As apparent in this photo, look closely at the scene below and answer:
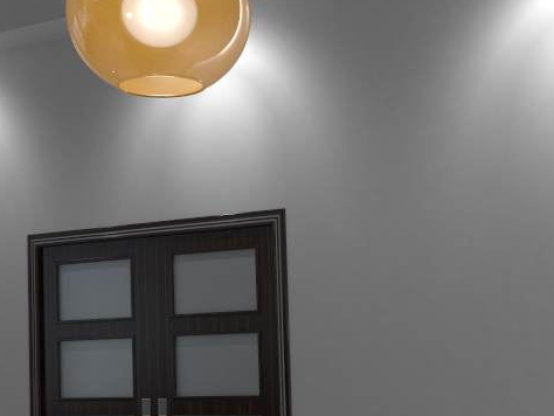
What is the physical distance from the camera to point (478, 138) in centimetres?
493

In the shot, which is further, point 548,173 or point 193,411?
point 193,411

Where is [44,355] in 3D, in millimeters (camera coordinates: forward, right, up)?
(6162, -1363, -874)

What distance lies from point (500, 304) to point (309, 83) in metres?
1.54

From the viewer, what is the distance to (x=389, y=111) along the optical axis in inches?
204

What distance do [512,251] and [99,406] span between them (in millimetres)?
2568

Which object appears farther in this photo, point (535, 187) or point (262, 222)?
point (262, 222)

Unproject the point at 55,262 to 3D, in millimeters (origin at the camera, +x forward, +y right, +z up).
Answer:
(6181, -1298, -323)

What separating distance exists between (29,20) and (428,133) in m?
2.44

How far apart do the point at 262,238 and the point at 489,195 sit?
1268 mm

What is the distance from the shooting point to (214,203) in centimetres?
565

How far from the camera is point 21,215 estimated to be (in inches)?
249

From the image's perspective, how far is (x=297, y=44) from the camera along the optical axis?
5485 mm

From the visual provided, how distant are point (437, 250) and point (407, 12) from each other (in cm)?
120

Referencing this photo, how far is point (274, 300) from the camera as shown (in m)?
5.42

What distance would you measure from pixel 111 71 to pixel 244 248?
3568mm

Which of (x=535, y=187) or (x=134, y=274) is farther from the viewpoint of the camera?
(x=134, y=274)

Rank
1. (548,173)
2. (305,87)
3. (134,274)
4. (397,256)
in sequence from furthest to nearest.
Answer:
(134,274) > (305,87) > (397,256) > (548,173)

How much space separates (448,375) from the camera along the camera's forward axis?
4.88 meters

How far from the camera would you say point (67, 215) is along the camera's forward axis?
6.15m

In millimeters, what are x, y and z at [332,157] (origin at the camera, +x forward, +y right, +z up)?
(5314, 286, 258)

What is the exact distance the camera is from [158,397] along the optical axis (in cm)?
573

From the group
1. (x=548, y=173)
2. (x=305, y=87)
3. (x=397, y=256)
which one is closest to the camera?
(x=548, y=173)
